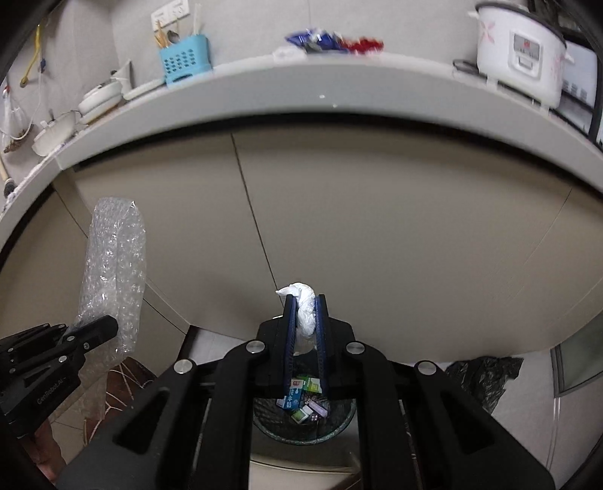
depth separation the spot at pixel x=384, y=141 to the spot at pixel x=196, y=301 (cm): 38.0
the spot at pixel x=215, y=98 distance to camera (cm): 14.7
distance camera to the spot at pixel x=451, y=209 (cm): 20.0
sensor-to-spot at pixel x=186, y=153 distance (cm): 21.2
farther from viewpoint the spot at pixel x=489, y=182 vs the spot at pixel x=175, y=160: spot at pixel x=175, y=160
